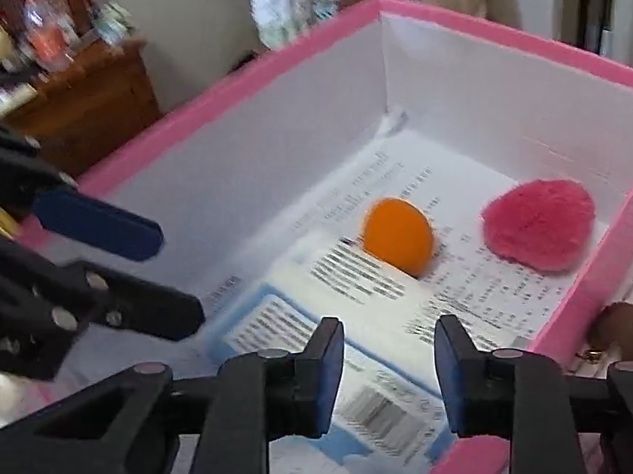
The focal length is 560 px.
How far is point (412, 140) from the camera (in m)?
0.41
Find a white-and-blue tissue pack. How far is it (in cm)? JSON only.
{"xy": [363, 332], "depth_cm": 25.6}
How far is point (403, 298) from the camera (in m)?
0.27
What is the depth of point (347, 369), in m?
0.24
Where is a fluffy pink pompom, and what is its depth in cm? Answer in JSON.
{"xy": [538, 223], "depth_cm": 30.1}
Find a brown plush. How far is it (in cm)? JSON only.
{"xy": [627, 328], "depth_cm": 23.8}
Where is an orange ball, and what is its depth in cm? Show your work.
Position in the image: (397, 235)
Edges: (365, 215), (436, 252)
Apparent size = √((436 − 365)² + (252 − 215)²) = 80 px
Physical size ≈ 4.4 cm
Depth = focal length × physical size / apparent size = 560 × 4.4 / 80 = 30.8 cm
